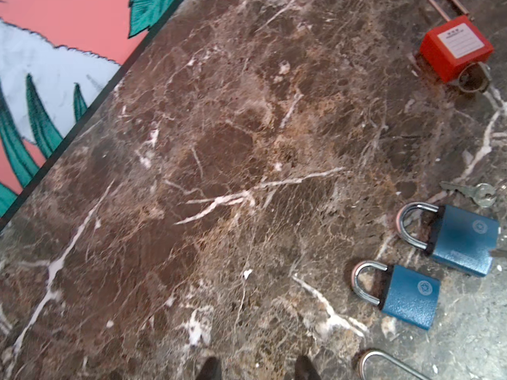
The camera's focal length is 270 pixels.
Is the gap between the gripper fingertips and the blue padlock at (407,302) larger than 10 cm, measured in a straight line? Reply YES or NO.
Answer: YES
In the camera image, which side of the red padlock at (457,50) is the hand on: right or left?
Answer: Left
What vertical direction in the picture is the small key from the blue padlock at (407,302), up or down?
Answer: Up
